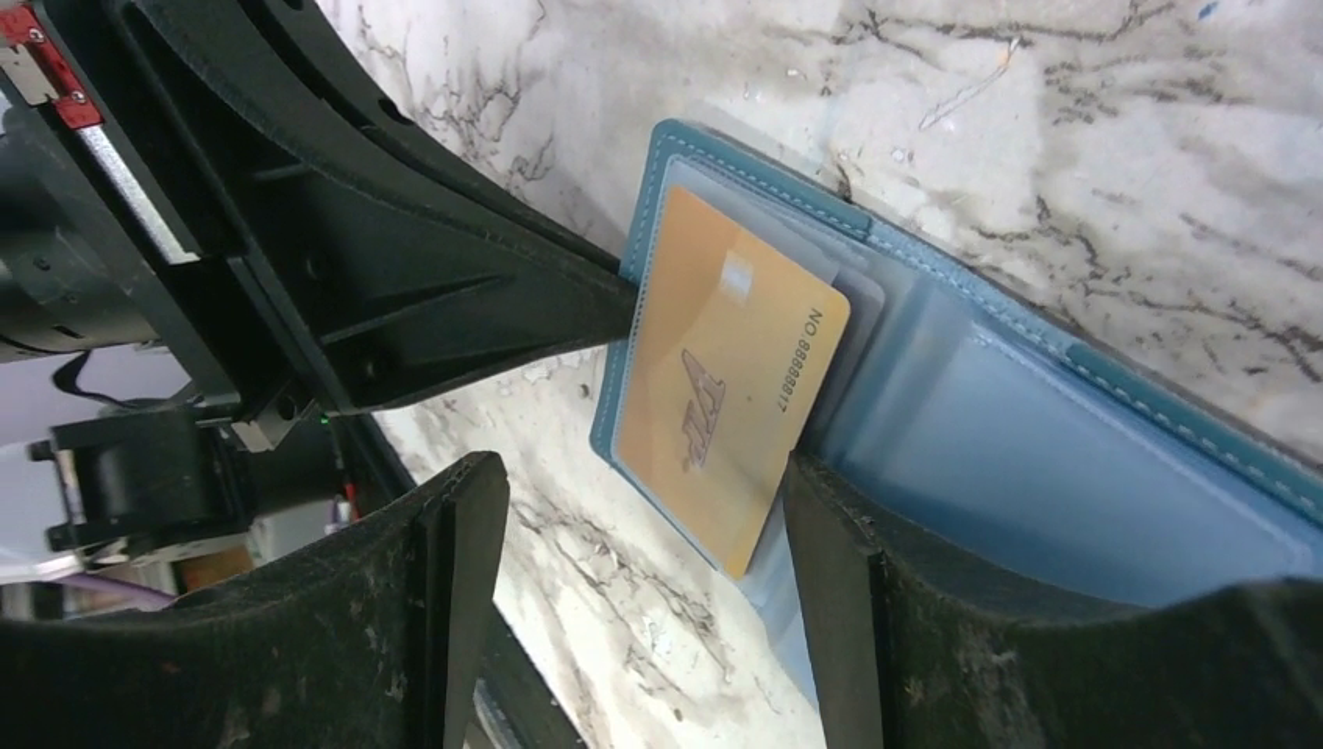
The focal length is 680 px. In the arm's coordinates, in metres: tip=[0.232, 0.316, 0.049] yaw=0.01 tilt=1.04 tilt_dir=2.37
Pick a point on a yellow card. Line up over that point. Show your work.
Yellow card: pixel (741, 320)
Going straight down, the gripper lands at: (709, 445)
Offset right in the picture ~ 0.011 m
Offset up in the picture ~ 0.031 m
Picture right, in the arm's axes = (cos(yaw), sin(yaw)) = (cos(0.01), sin(0.01)) = (1.000, 0.010)
Picture up, in the arm's axes = (-sin(yaw), cos(yaw)) = (-0.010, 1.000)
Move = offset right * picture right + offset up * picture up = 0.011 * (1.000, 0.010) + 0.031 * (-0.010, 1.000) = (0.011, 0.031) m
New position = tip + move = (0.232, 0.316) + (0.011, 0.031) = (0.243, 0.347) m
Distance to move = sqrt(0.011**2 + 0.031**2) = 0.033 m
Lined up before moving (within 0.02 m)? 0.033 >= 0.02, so no
